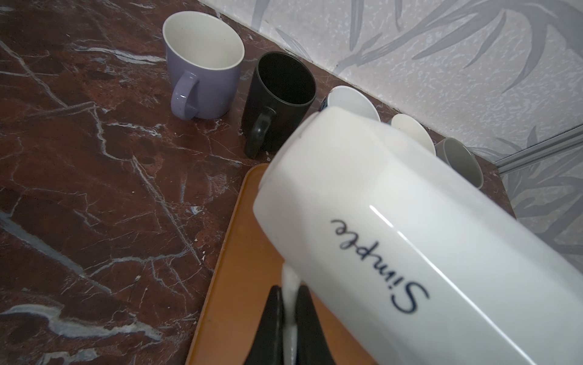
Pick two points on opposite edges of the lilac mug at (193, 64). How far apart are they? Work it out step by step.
True size ~ 8.5 cm
Opposite edges: (167, 68), (242, 59)
Size in the image = sqrt((242 - 167)**2 + (68 - 59)**2) = 76 px
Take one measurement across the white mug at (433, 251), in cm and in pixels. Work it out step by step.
True size ~ 6.6 cm
Opposite edges: (360, 343), (480, 193)
Size in the image = sqrt((480 - 360)**2 + (343 - 193)**2) = 192 px
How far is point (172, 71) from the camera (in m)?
0.236
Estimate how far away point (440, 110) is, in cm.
54.0
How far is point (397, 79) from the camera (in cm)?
48.9
